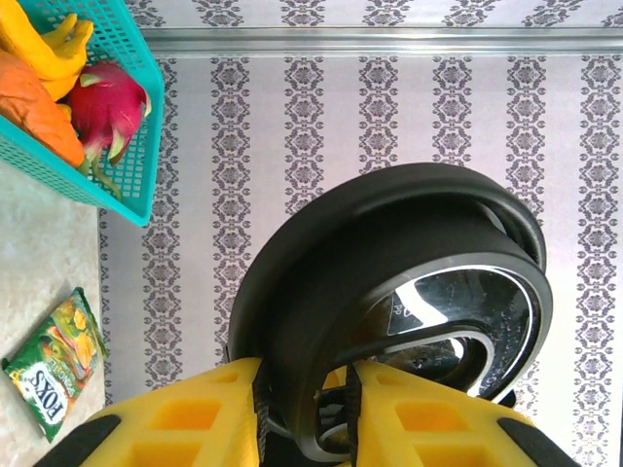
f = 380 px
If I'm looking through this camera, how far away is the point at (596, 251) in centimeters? about 71 cm
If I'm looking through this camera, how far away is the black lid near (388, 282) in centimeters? about 7 cm
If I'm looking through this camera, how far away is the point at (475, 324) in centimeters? about 9 cm
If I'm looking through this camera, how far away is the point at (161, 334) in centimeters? about 71 cm
